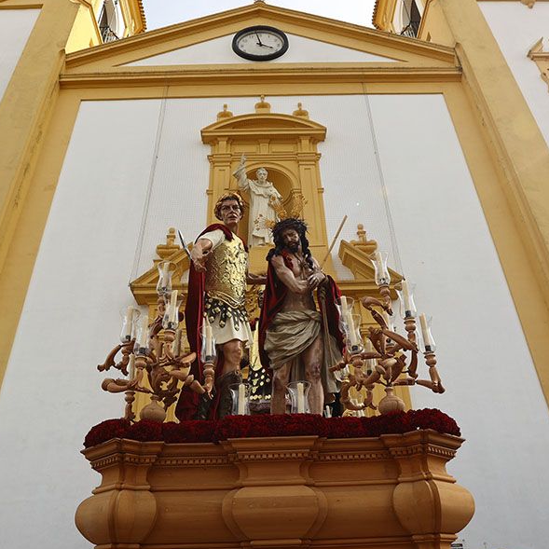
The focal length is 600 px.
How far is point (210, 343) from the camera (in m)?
4.945
